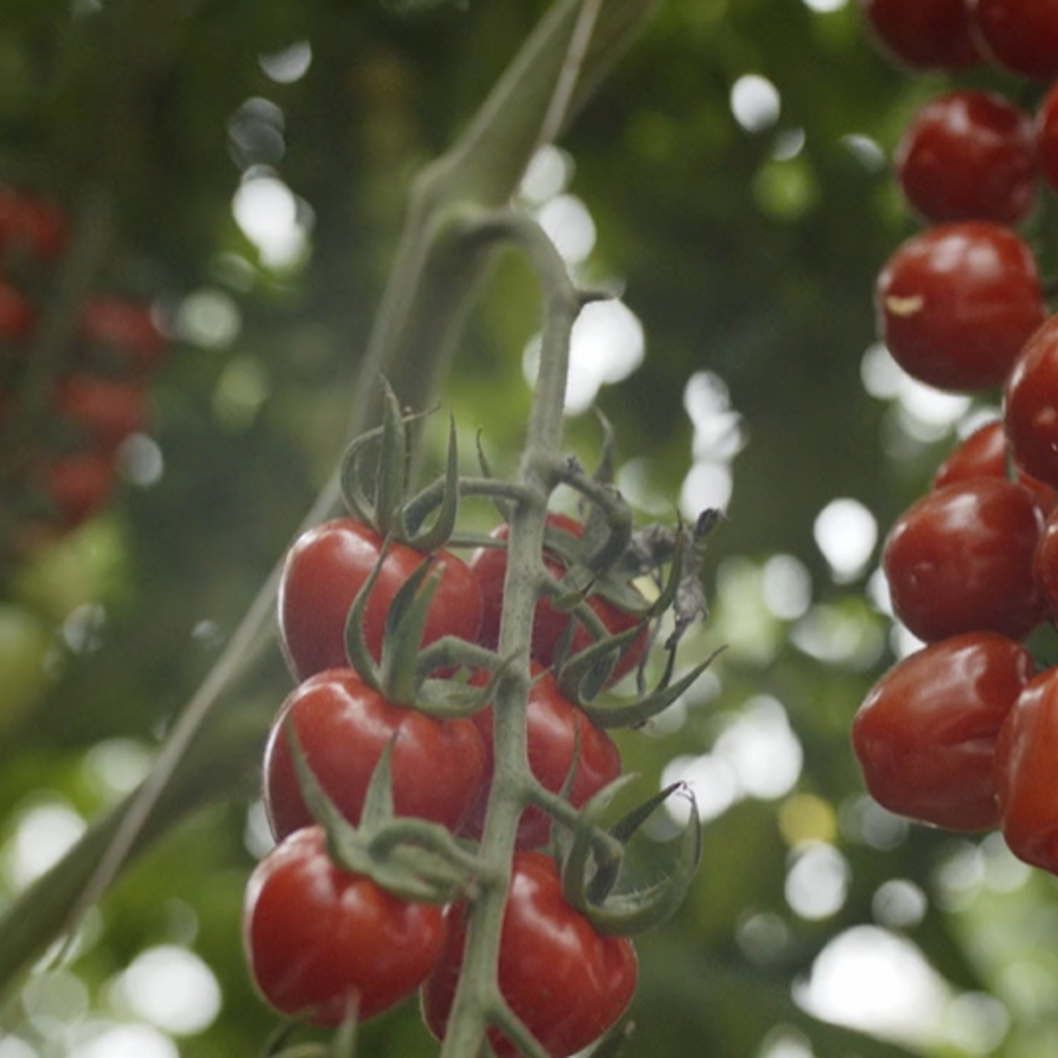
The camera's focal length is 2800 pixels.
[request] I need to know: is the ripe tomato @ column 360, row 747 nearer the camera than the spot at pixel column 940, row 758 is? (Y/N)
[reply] Y
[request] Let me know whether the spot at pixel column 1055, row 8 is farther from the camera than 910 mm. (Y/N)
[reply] N
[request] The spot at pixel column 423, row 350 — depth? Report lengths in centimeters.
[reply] 49.2 cm
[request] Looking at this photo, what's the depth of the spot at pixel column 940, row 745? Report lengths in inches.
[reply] 17.4 in
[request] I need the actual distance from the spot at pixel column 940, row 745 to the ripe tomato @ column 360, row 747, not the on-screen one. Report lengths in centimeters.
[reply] 10.2 cm
